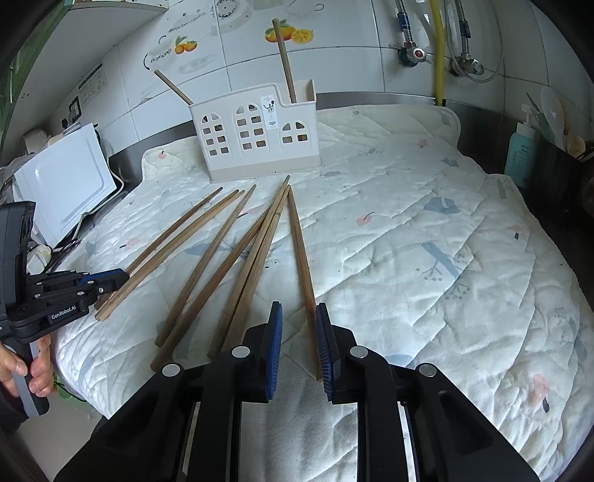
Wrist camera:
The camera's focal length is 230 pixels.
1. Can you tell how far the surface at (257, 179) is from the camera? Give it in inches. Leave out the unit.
13.1
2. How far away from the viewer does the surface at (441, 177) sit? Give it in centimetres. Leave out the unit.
26.9
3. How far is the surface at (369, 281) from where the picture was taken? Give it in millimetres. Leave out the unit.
156
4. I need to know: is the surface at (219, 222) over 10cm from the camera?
yes
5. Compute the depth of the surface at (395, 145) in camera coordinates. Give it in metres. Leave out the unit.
0.388
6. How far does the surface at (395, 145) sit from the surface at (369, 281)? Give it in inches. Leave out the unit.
14.2
